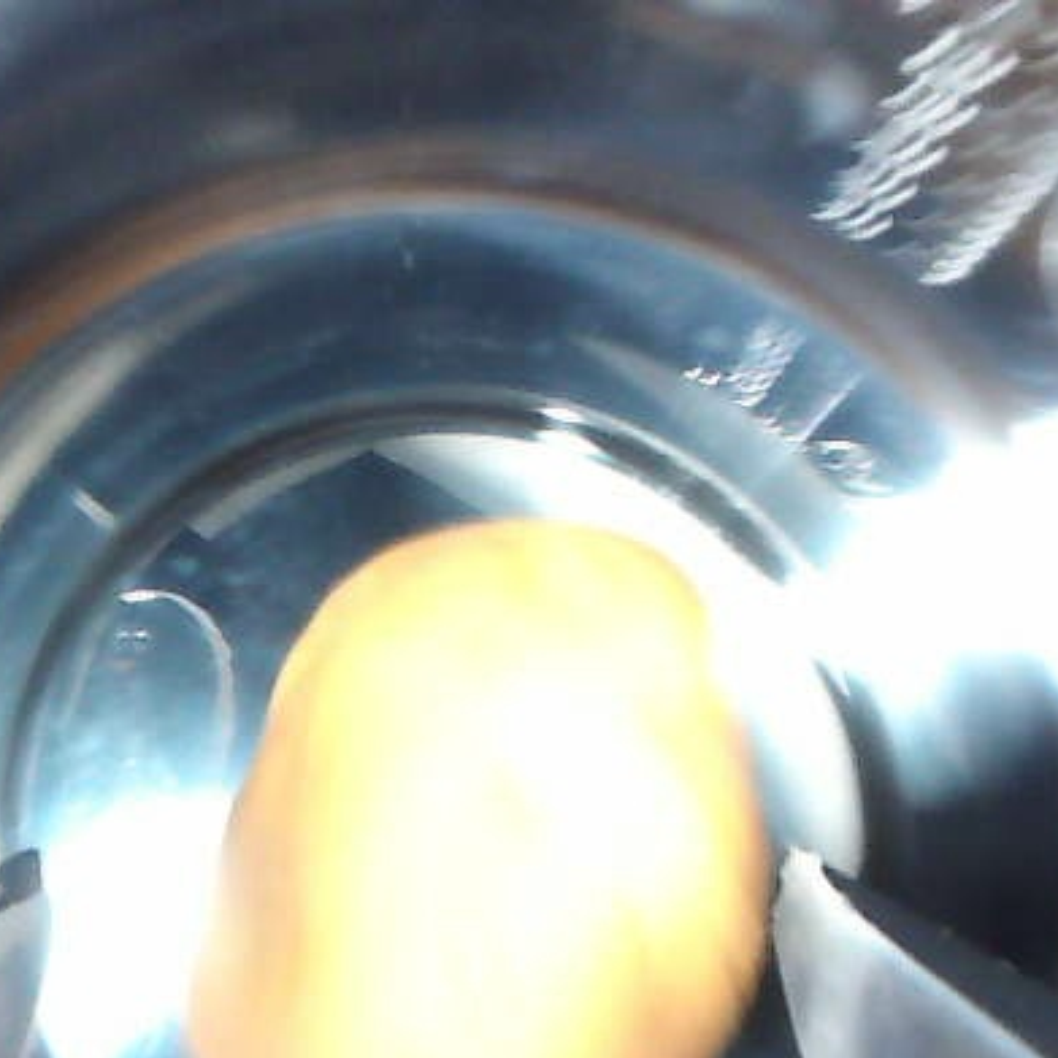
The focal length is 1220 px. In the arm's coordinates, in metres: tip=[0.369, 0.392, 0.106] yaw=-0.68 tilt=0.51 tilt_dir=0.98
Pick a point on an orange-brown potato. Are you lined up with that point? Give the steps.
Orange-brown potato: at (483, 953)
Going straight down, the gripper lands at: (415, 881)
Offset right in the picture ≈ 0.007 m
Offset up in the picture ≈ -0.006 m
Picture right, in the arm's axes = (cos(yaw), sin(yaw)) = (cos(-0.68), sin(-0.68)) = (0.778, -0.629)
Picture up, in the arm's axes = (-sin(yaw), cos(yaw)) = (0.629, 0.778)
Move = offset right * picture right + offset up * picture up = 0.007 * (0.778, -0.629) + (-0.006) * (0.629, 0.778) = (0.002, -0.009) m
New position = tip + move = (0.369, 0.392) + (0.002, -0.009) = (0.371, 0.383) m
Distance to move = sqrt(0.002^2 + (-0.009)^2) = 0.009 m
Lined up (within 0.02 m)? 0.009 < 0.02, so yes
